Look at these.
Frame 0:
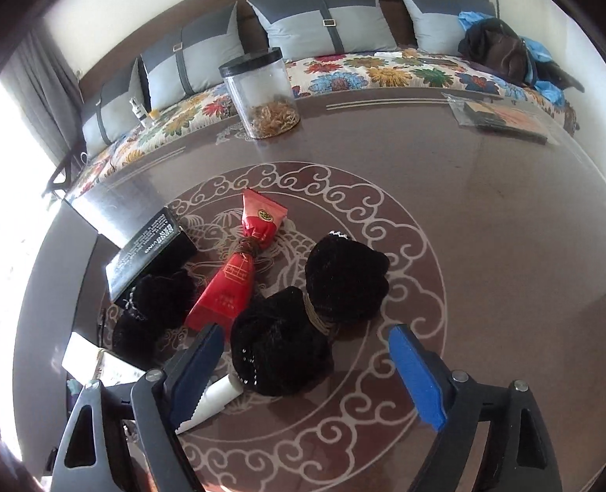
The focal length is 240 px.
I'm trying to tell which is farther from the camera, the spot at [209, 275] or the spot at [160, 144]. Between the spot at [209, 275] and the spot at [160, 144], the greater distance from the camera belongs to the spot at [160, 144].
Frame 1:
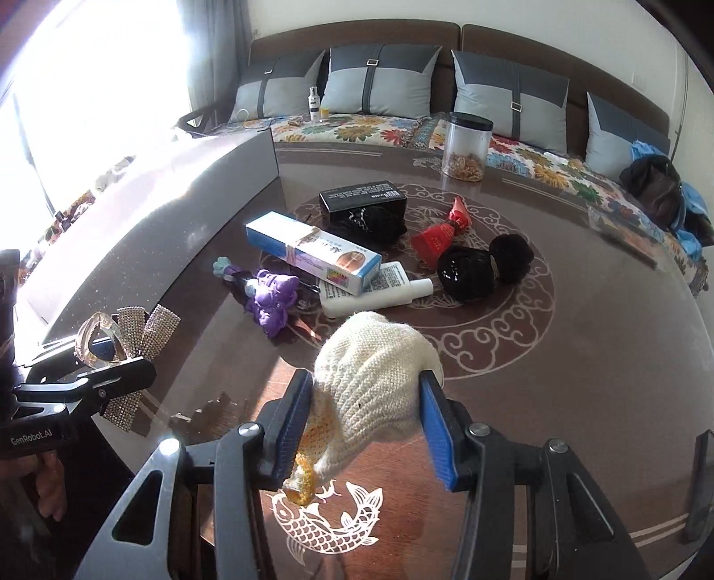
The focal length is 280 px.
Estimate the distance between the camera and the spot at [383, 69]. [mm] The spot at [383, 69] has a depth from the camera of 908 mm.
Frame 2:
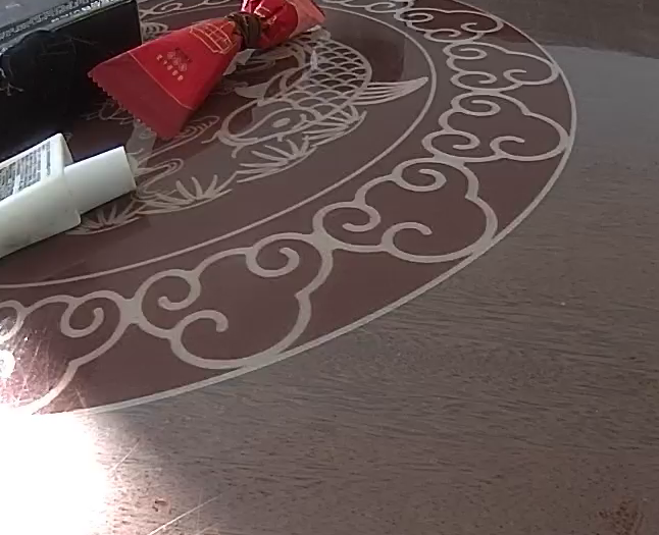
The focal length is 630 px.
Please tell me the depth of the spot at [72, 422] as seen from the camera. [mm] The spot at [72, 422] lies at roughly 144 mm from the camera.
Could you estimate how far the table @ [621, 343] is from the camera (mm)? The table @ [621, 343] appears at a camera distance of 140 mm.
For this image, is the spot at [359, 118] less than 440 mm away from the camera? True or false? True.
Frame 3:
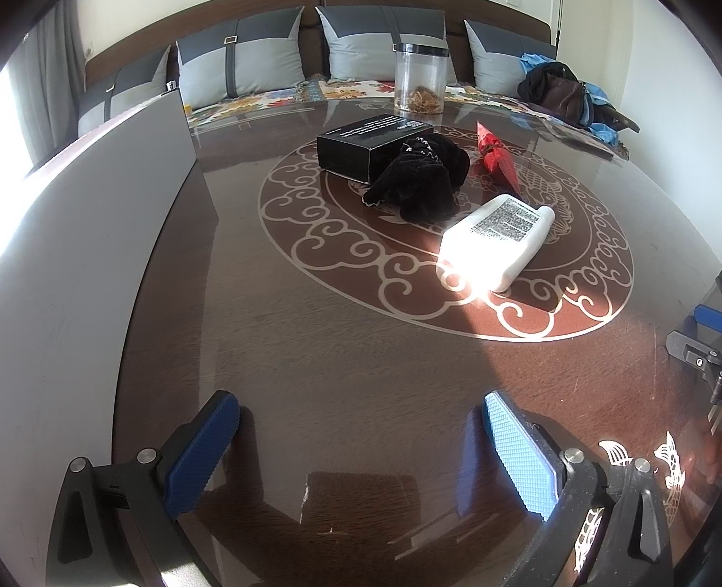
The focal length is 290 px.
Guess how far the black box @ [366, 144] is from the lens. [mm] The estimated depth of the black box @ [366, 144] from the camera is 197 mm.
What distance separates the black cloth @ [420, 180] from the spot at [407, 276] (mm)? The black cloth @ [420, 180] and the spot at [407, 276] sit about 64 mm from each other.
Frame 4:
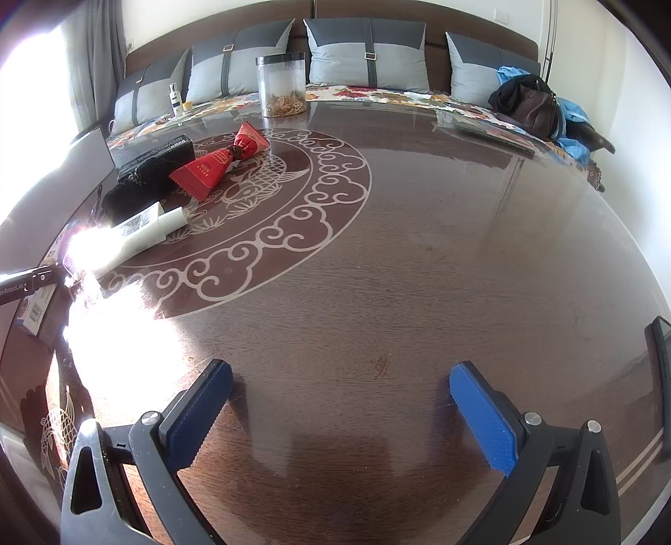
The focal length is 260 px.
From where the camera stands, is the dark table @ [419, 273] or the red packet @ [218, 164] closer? Of the dark table @ [419, 273] and the red packet @ [218, 164], the camera is closer to the dark table.
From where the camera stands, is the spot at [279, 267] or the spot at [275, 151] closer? Of the spot at [279, 267] and the spot at [275, 151], nearest the camera position is the spot at [279, 267].
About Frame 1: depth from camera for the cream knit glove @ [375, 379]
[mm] The camera sees the cream knit glove @ [375, 379] at a depth of 98 mm.
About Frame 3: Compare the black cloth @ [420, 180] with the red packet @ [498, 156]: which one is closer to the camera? Of the black cloth @ [420, 180] and the red packet @ [498, 156], nearest the camera position is the black cloth.
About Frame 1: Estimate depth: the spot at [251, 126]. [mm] The spot at [251, 126] sits 1102 mm from the camera.
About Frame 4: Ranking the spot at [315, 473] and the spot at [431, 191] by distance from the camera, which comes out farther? Ranking the spot at [315, 473] and the spot at [431, 191] by depth, the farther comes out as the spot at [431, 191].
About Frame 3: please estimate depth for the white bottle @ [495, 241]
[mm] Along the camera's viewing axis, the white bottle @ [495, 241] is 153 mm out.
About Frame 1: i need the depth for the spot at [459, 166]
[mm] Relative to the camera, the spot at [459, 166] sits at a depth of 428 mm.
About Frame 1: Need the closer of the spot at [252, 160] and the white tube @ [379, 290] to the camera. Between the spot at [252, 160] and the white tube @ [379, 290], the one that comes first in depth is the white tube @ [379, 290].
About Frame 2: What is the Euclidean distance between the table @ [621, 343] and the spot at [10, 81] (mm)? Taking depth into account, the table @ [621, 343] and the spot at [10, 81] are 256 mm apart.
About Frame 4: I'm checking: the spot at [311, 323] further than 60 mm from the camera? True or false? True.
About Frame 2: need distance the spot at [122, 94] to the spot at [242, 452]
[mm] A string stretched from the spot at [122, 94] to the spot at [242, 452] would measure 160 mm.
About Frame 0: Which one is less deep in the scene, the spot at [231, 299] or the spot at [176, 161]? Weighing the spot at [231, 299] against the spot at [176, 161] for camera distance, the nearer is the spot at [231, 299].
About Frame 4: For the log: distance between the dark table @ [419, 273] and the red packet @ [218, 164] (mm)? Taking depth into account, the dark table @ [419, 273] and the red packet @ [218, 164] are 207 mm apart.
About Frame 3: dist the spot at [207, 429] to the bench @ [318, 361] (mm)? Going straight from the spot at [207, 429] to the bench @ [318, 361] covers 58 mm.
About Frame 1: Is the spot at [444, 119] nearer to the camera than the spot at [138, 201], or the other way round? Of the two, the spot at [138, 201] and the spot at [444, 119], the one nearest the camera is the spot at [138, 201].
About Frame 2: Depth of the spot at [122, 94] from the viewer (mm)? Seen from the camera, the spot at [122, 94] lies at a depth of 231 mm.
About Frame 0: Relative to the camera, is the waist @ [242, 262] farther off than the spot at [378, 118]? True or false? False.
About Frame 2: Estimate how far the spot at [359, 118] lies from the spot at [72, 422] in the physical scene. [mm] The straight-line distance between the spot at [72, 422] and the spot at [359, 118] is 146 mm.
